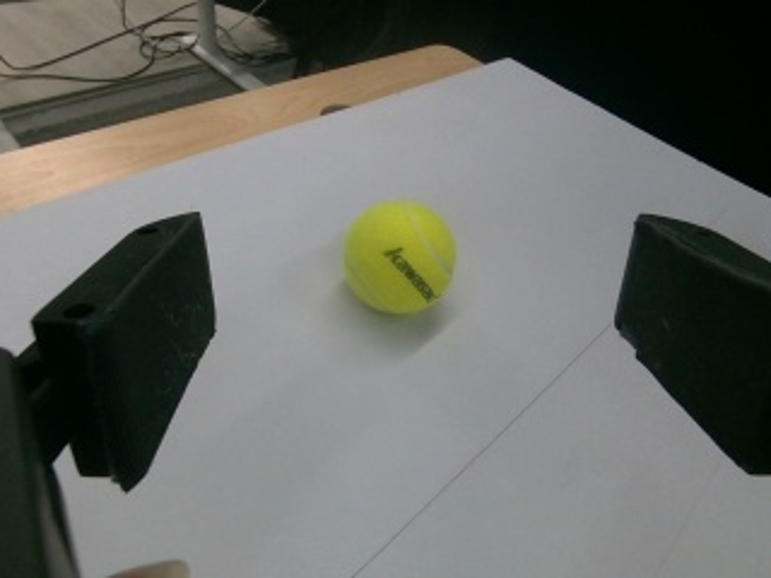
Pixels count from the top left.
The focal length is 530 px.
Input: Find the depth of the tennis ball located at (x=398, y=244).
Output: 27.9 centimetres
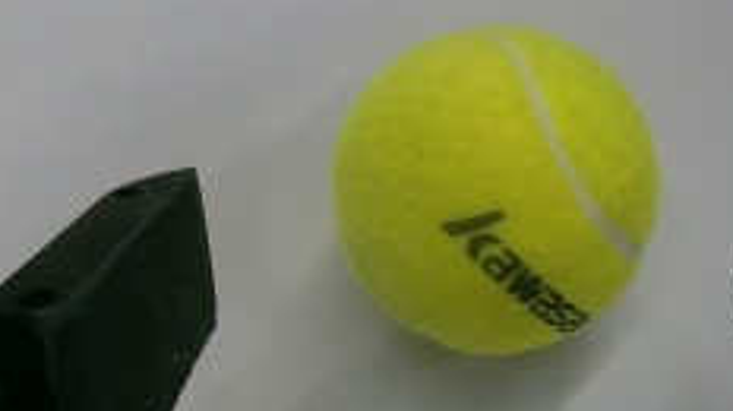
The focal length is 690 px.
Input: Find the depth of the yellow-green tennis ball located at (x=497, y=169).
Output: 11.1 centimetres
